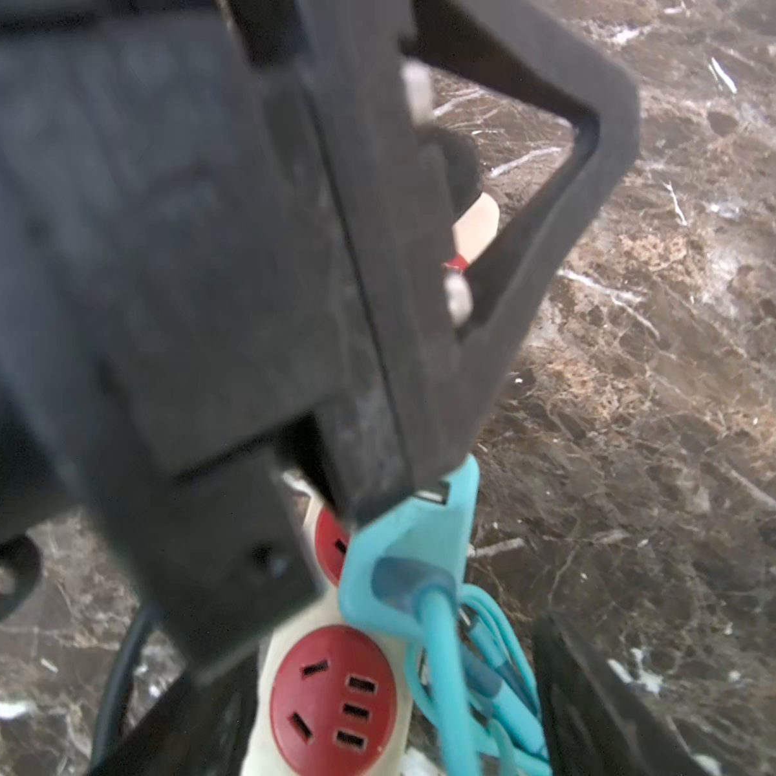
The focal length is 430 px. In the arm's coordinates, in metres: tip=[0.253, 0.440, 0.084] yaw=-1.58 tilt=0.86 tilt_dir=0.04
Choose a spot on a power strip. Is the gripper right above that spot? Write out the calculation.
Power strip: at (336, 692)
Going straight down, the gripper lands at: (408, 612)
Gap right in the picture ≈ -0.020 m
Gap up in the picture ≈ -0.018 m
Picture right, in the arm's axes = (cos(yaw), sin(yaw)) = (cos(-1.58), sin(-1.58)) = (-0.009, -1.000)
Picture up, in the arm's axes = (-sin(yaw), cos(yaw)) = (1.000, -0.009)
Move = gap right × picture right + gap up × picture up = -0.020 × (-0.009, -1.000) + (-0.018) × (1.000, -0.009) = (-0.018, 0.020) m
New position = tip + move = (0.253, 0.440) + (-0.018, 0.020) = (0.235, 0.460) m
Distance to move = √((-0.018)² + 0.020²) = 0.027 m
Lined up (within 0.02 m)? 0.027 ≥ 0.02, so no
